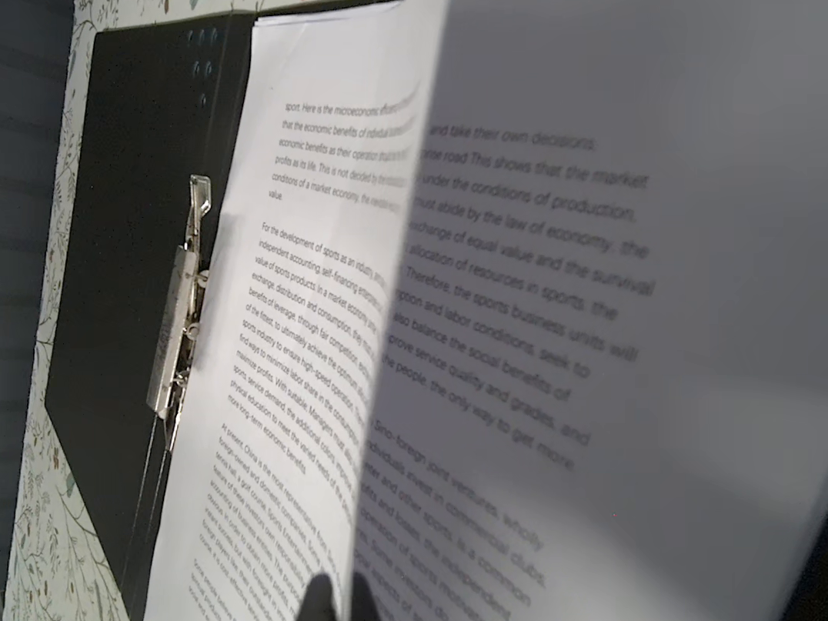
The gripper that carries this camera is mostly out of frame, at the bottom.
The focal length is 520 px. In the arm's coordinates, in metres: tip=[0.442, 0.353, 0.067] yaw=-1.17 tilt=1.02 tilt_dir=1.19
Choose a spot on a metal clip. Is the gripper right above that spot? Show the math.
Metal clip: pixel (188, 278)
Spot straight below the gripper: (486, 552)
Gap right in the picture ~ -0.128 m
Gap up in the picture ~ 0.085 m
Picture right, in the arm's axes = (cos(yaw), sin(yaw)) = (cos(-1.17), sin(-1.17)) = (0.390, -0.921)
Picture up, in the arm's axes = (-sin(yaw), cos(yaw)) = (0.921, 0.390)
Move = gap right * picture right + gap up * picture up = -0.128 * (0.390, -0.921) + 0.085 * (0.921, 0.390) = (0.028, 0.151) m
Target = tip + move = (0.442, 0.353) + (0.028, 0.151) = (0.470, 0.504) m
Length of the move = sqrt(0.028**2 + 0.151**2) = 0.154 m
Lined up (within 0.02 m)? 0.154 >= 0.02, so no
